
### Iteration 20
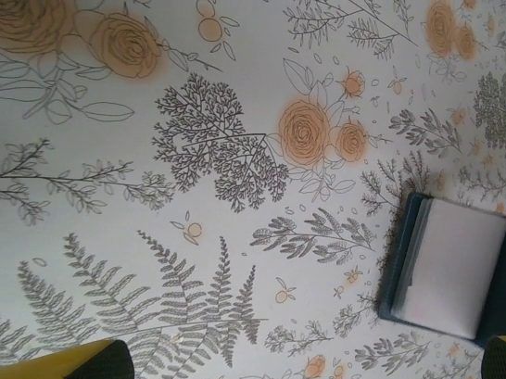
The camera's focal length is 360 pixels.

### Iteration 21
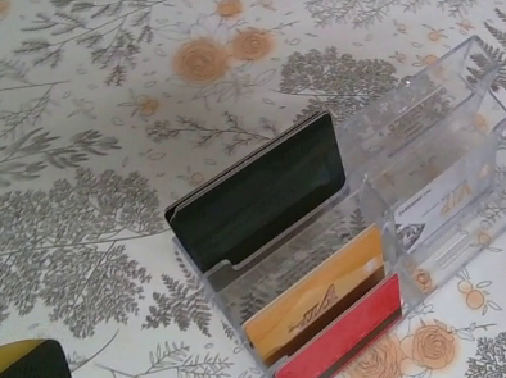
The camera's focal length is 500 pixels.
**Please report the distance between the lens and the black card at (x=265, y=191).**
23.4 centimeters

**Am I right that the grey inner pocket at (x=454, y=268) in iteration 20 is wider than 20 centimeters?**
no

